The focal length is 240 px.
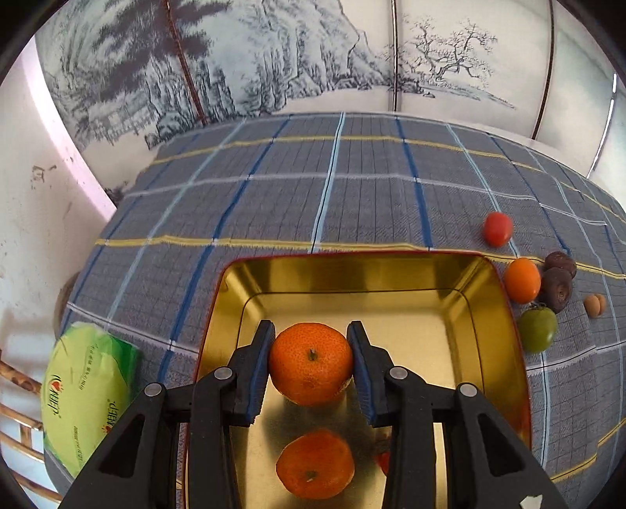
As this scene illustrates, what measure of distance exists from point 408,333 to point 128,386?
8.65 inches

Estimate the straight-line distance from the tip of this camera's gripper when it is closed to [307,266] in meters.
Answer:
0.04

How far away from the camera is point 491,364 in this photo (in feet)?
0.38

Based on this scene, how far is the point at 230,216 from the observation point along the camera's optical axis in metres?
0.25

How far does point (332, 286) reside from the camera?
170 millimetres

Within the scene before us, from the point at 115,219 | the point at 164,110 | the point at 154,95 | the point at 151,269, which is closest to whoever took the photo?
the point at 151,269

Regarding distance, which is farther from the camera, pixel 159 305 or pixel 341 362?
pixel 159 305

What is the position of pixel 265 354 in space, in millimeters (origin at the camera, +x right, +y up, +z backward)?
(-18, -35, -89)

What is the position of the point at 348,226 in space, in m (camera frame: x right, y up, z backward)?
(0.034, 0.037, -0.219)

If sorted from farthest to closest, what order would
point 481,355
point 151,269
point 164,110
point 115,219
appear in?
point 164,110 > point 115,219 > point 151,269 > point 481,355

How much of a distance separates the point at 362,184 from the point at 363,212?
4.7 cm

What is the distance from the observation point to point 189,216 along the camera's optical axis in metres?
0.26

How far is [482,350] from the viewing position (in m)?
0.13

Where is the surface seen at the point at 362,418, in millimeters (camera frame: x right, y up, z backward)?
(32, -95, -126)

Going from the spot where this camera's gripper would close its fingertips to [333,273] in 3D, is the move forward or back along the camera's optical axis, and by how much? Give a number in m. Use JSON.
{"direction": "forward", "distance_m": 0.025}

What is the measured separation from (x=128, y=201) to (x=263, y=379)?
41.1 centimetres

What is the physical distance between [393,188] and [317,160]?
109 millimetres

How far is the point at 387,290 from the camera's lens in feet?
0.56

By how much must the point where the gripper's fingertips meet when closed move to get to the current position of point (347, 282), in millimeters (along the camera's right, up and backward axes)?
(25, 24, -34)

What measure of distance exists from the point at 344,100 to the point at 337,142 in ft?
0.93

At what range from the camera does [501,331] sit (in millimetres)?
113

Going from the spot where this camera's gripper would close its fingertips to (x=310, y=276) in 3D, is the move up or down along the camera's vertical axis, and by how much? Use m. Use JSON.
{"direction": "up", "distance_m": 0.028}

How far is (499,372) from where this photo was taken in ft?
0.35

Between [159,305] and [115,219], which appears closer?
[159,305]

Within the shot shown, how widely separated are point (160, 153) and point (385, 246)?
51.7 centimetres

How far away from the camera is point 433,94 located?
1.448ft

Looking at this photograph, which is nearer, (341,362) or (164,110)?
(341,362)
